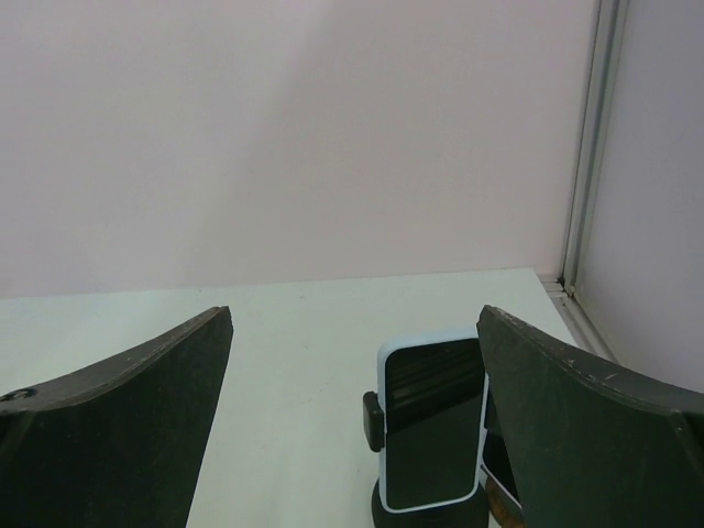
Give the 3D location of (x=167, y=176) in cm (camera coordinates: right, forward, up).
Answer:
(-32.6, 75.4, 15.0)

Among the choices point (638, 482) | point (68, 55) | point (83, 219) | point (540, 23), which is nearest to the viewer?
point (638, 482)

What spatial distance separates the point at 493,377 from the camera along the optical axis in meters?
0.134

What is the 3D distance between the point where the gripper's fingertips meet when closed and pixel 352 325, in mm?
558

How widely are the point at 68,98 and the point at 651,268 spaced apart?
900 mm

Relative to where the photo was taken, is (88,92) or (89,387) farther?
(88,92)

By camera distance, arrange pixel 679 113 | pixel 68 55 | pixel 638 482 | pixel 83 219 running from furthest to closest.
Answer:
1. pixel 83 219
2. pixel 68 55
3. pixel 679 113
4. pixel 638 482

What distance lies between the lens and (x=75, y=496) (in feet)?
0.233

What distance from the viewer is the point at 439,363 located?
0.877 feet

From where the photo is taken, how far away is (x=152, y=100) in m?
0.691

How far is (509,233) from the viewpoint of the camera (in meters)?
0.762

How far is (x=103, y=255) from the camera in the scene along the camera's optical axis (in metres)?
0.844

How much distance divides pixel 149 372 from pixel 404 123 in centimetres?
64.9

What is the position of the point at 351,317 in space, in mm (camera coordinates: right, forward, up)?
(-5, 720, -90)

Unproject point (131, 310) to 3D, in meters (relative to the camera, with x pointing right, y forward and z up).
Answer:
(-0.415, 0.801, -0.090)

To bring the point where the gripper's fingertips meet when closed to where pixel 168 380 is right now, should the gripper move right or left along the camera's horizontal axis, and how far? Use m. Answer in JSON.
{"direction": "left", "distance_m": 0.043}

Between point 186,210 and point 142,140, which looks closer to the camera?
point 142,140

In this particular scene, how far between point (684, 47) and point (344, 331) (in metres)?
0.555

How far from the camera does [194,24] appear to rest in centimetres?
63.1

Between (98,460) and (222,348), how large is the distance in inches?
2.69

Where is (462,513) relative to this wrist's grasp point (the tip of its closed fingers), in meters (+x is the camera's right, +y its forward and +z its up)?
(0.103, 0.249, -0.218)

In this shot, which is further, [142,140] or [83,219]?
[83,219]

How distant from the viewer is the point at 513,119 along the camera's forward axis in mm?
667

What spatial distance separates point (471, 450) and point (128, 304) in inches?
28.97

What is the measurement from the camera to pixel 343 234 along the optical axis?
78.7 cm

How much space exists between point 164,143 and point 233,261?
240 mm

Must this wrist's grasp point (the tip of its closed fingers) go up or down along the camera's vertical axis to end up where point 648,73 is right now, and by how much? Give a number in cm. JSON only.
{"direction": "up", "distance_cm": 25.2}
